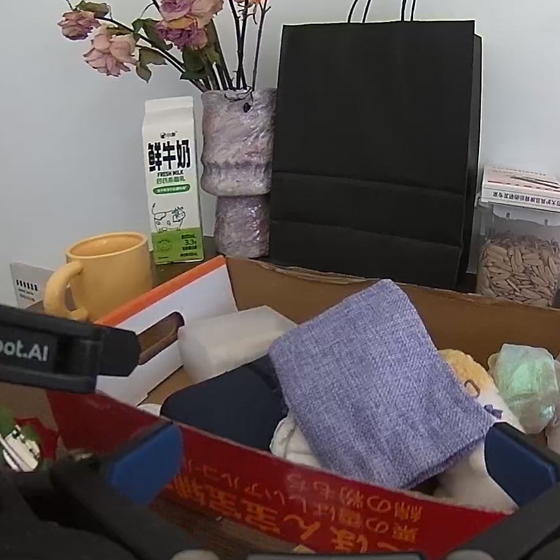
Prompt: What's the z-distance of the lilac fabric pouch from the camera, in mm? Leave out the unit.
Response: 250

Prompt: How much is the width of the lilac fabric pouch, in mm? Leave out the unit.
Response: 93

Prompt: Distance from the lilac fabric pouch at pixel (381, 410) to the translucent plastic container at pixel (523, 243), in mm? Leave out the unit.
Response: 337

